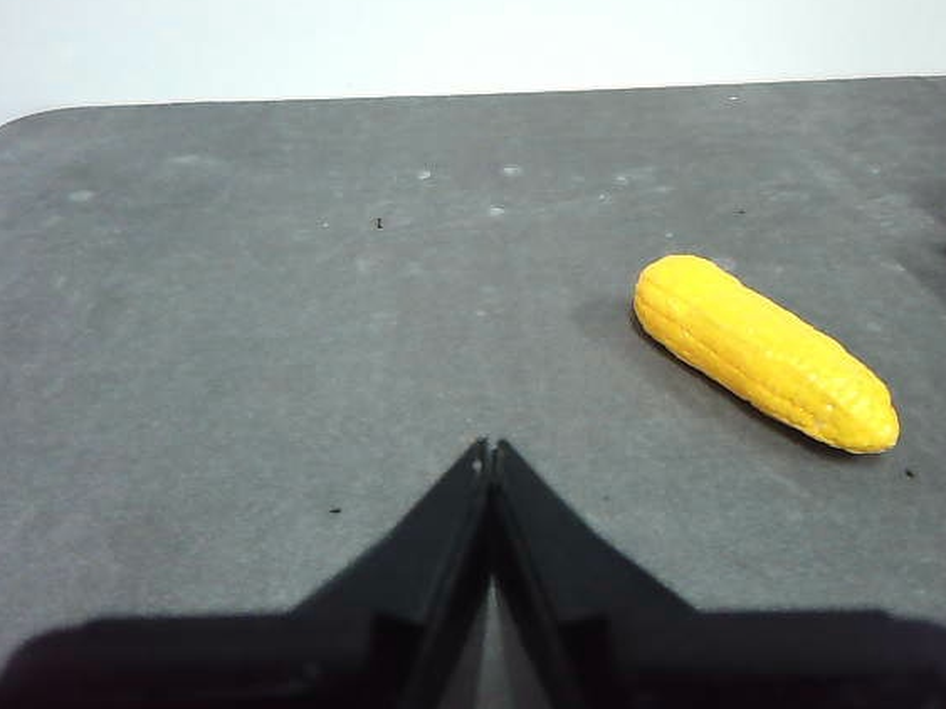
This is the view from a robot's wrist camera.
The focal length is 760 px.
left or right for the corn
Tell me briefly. Confirmed: right.
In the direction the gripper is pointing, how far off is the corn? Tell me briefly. 16.9 cm forward.
